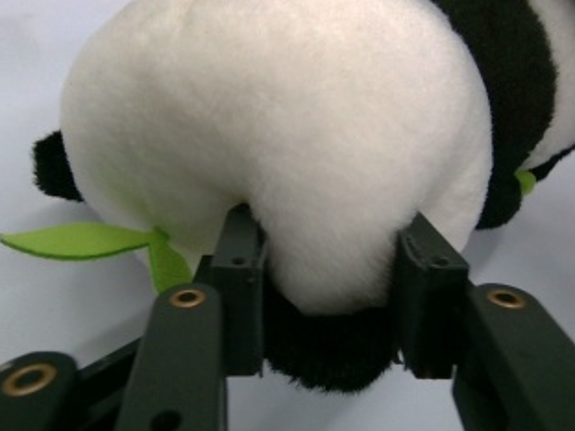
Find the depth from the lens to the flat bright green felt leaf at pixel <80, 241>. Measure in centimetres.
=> 10.5 centimetres
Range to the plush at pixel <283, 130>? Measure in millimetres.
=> 92 millimetres
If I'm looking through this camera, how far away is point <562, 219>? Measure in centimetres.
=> 26.9 centimetres
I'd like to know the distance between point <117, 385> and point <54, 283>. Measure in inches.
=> 3.9 inches
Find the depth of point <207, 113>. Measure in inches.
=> 3.3 inches
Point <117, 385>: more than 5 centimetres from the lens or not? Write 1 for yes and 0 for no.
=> 1
